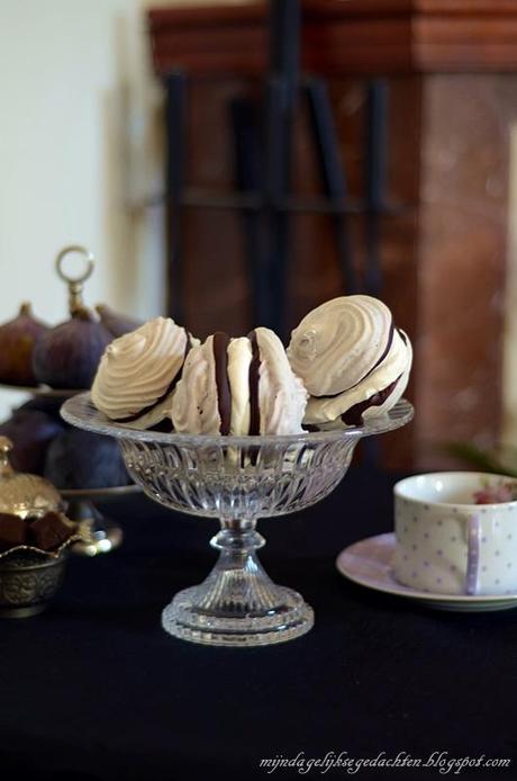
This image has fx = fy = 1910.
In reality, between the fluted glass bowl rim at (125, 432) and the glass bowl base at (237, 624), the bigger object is the fluted glass bowl rim.
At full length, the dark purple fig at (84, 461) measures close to 5.2 cm.
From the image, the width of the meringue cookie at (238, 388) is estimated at 7.0 cm.
